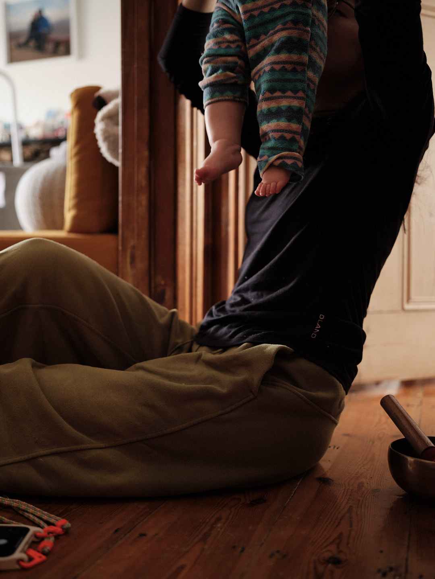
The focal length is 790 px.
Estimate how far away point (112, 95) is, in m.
2.481
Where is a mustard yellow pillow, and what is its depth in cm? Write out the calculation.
Pixel: (88, 172)
Opposite edges: (80, 89), (93, 232)
Size in the image = √((93 − 80)² + (232 − 89)²) = 144 px
Actual size ≈ 45.1 cm
Distance from the camera = focal length × actual size ÷ size in the image = 790 × 45.1 ÷ 144 = 247.4 cm
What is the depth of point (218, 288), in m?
2.475
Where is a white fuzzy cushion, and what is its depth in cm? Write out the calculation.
Pixel: (42, 196)
Opposite edges: (32, 230), (51, 159)
Size in the image = √((51 − 32)² + (230 − 159)²) = 73 px
Actual size ≈ 24.5 cm
Distance from the camera = focal length × actual size ÷ size in the image = 790 × 24.5 ÷ 73 = 265.1 cm
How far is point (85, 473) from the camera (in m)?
1.356
